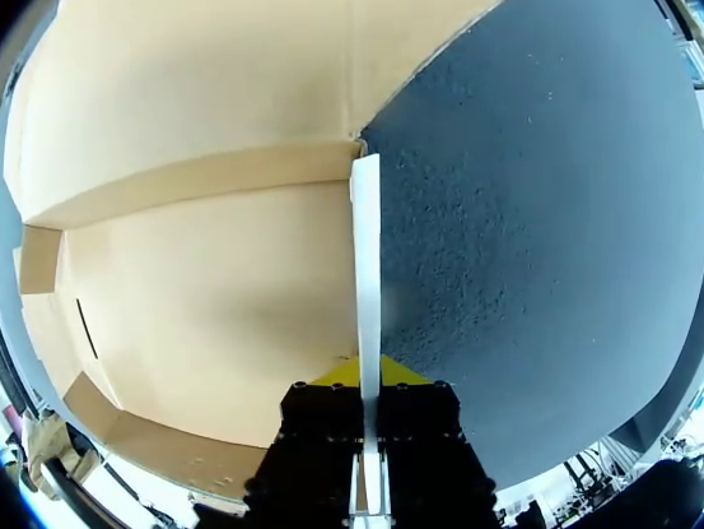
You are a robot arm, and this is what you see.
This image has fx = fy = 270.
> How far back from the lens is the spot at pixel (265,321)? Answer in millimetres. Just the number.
102
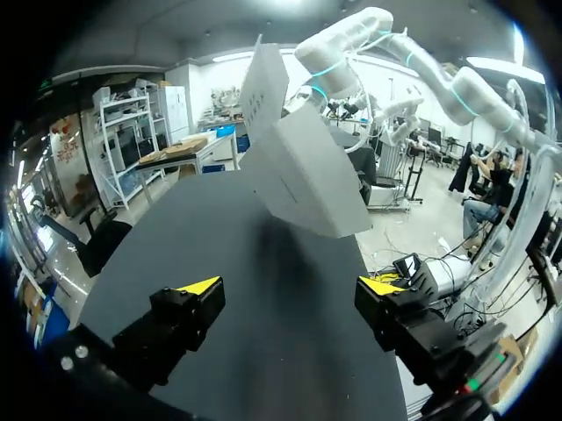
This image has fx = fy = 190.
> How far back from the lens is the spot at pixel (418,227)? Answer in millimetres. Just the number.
1576
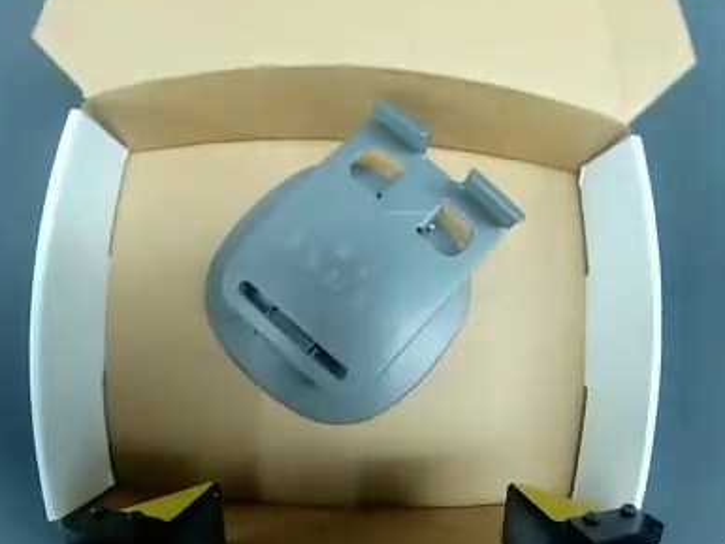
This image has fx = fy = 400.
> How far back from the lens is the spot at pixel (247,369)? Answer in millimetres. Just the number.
131
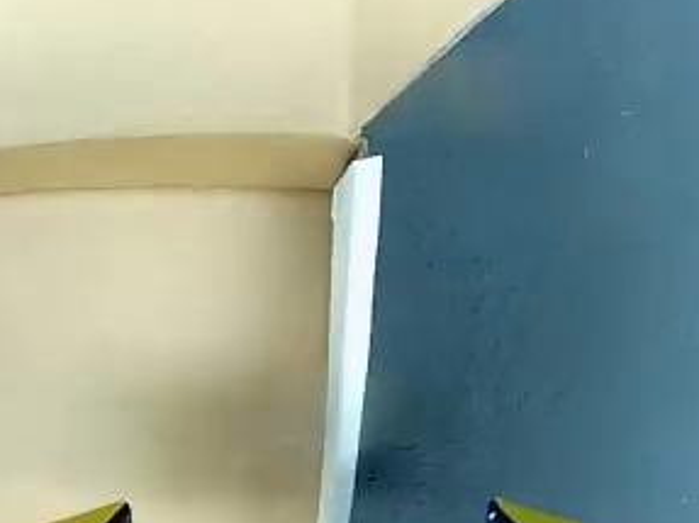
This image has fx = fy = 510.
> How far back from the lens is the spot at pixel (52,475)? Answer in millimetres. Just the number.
129
